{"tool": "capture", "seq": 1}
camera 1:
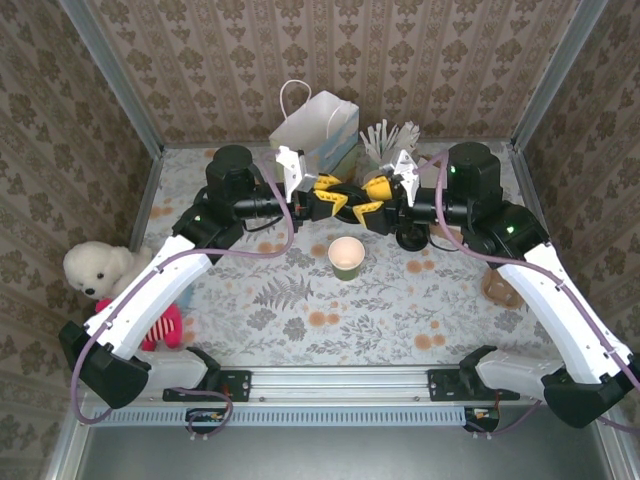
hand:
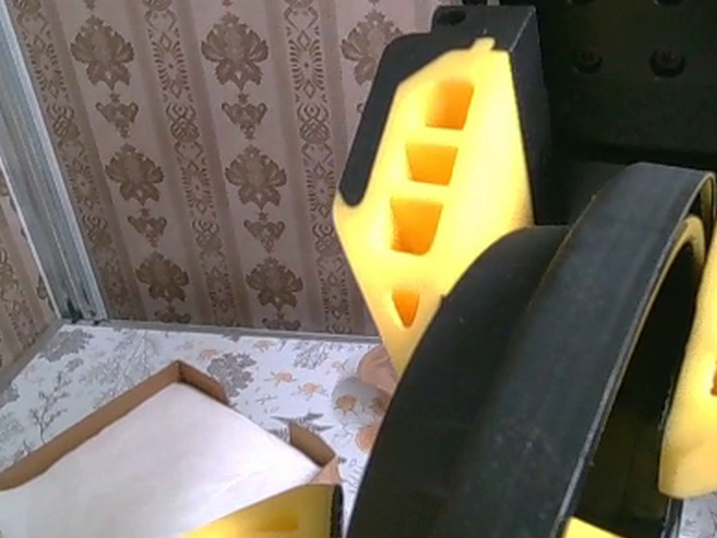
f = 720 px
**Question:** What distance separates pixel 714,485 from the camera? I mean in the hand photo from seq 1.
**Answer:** about 9.6 cm

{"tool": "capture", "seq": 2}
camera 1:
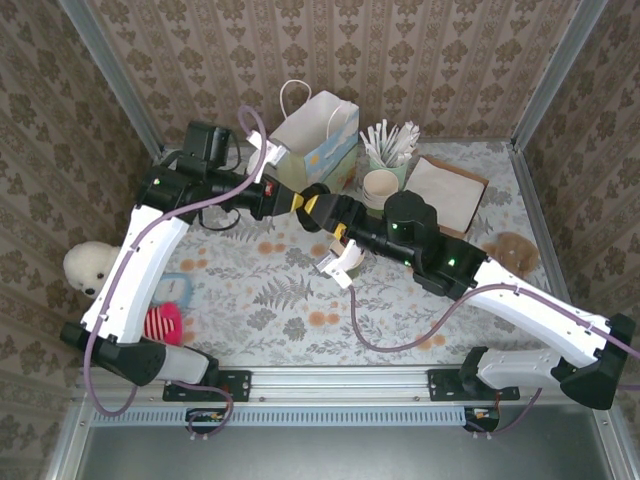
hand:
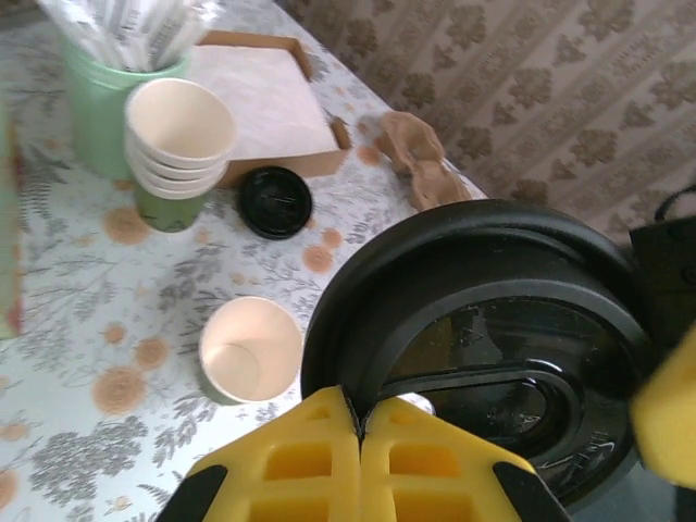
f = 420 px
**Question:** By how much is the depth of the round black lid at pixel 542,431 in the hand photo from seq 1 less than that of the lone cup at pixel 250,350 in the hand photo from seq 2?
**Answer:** 39.7 cm

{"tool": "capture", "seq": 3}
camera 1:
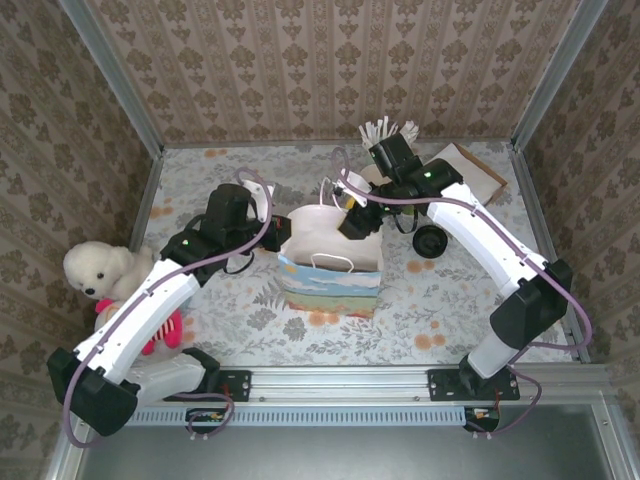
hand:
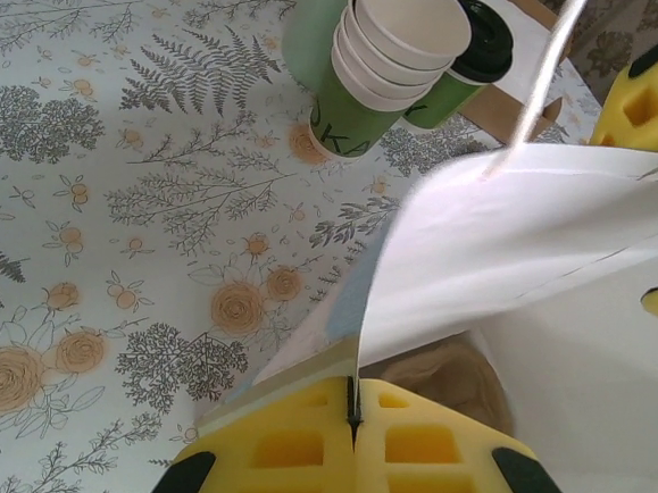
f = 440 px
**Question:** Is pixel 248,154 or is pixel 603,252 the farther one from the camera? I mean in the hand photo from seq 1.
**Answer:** pixel 248,154

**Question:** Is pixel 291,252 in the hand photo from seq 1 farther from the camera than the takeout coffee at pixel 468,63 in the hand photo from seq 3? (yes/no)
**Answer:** yes

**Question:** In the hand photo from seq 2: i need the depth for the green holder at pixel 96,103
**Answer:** about 37.6 cm

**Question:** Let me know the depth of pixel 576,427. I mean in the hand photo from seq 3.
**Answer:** about 27.1 cm

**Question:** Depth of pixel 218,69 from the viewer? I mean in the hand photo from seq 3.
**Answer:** about 41.8 cm

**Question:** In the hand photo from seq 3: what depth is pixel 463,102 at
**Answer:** about 42.2 cm

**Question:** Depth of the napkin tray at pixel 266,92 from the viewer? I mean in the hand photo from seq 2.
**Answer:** about 57.3 cm

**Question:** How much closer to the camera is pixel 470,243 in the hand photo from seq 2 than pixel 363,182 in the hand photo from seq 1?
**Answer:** 3.8 cm

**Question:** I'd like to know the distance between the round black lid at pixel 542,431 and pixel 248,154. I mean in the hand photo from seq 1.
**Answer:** about 73.1 cm

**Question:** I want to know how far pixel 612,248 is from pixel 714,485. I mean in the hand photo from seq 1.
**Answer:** about 5.2 cm

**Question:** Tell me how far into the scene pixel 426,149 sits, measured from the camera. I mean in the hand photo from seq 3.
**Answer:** about 47.3 cm

